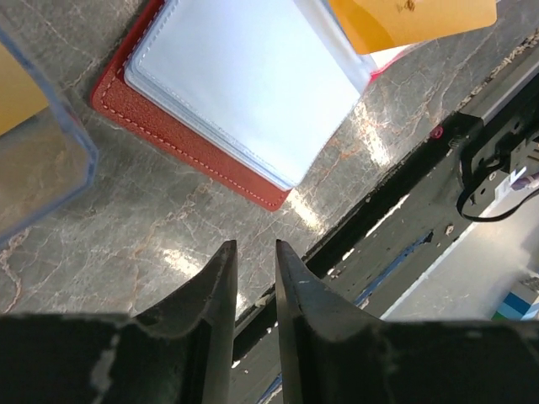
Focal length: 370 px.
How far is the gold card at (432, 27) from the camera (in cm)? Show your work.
Actual span: about 5.2 cm
Edge pixels: (342, 27), (482, 27)
Apparent span = 482 - 342 = 140 px
Distance from the camera = focal length * actual span / apparent span = 370 * 5.2 / 140 = 13.7 cm
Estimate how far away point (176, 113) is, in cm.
13.1
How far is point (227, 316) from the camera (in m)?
0.091
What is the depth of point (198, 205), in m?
0.168
